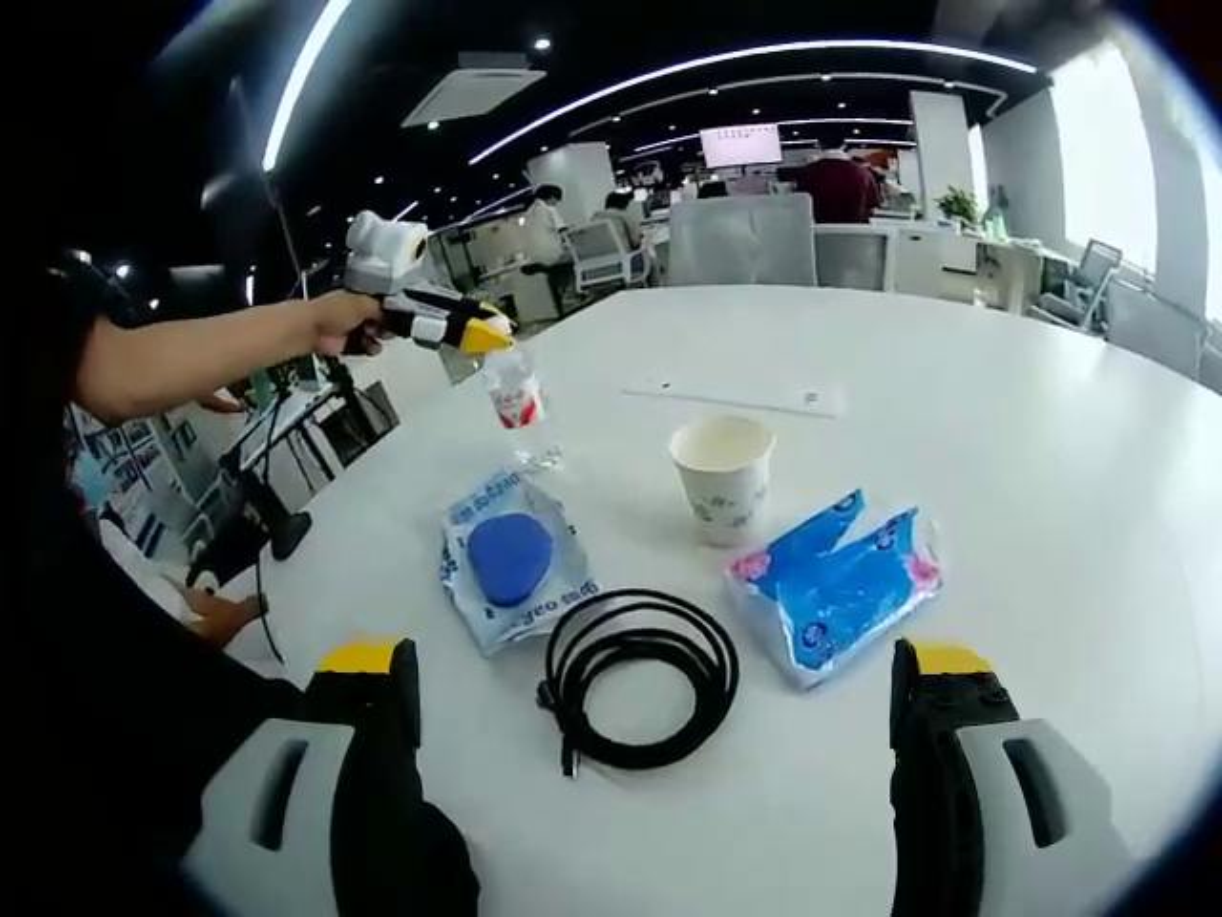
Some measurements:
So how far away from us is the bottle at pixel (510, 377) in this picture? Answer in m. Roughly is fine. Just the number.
0.38
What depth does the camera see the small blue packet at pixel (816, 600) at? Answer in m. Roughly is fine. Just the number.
0.22
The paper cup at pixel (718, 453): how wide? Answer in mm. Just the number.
60
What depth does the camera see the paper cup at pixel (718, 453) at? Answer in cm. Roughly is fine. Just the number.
29
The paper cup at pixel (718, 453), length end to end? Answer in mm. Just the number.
101
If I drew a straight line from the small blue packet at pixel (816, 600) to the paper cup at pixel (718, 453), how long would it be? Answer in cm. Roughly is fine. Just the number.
13
